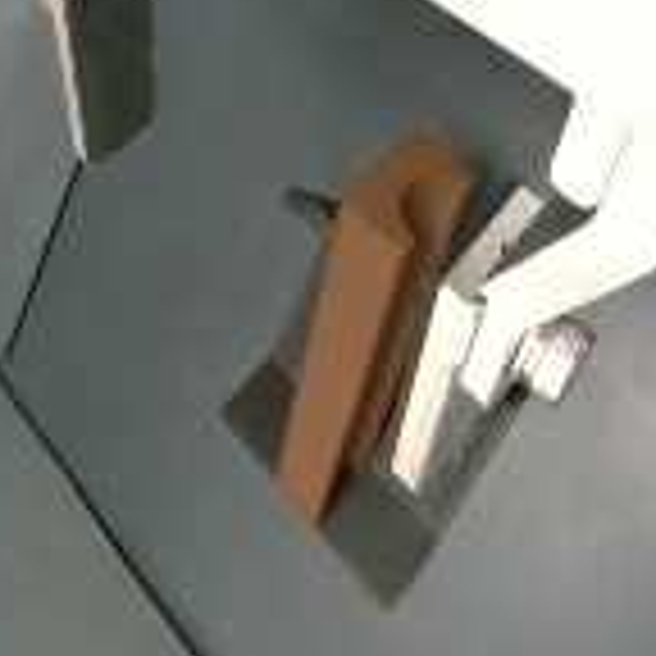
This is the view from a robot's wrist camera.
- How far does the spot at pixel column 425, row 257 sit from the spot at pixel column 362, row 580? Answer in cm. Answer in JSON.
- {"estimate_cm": 13.4}
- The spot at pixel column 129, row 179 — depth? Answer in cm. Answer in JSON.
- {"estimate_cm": 45.1}
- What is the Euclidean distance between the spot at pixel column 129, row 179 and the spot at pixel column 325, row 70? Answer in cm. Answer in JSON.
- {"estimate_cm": 13.9}
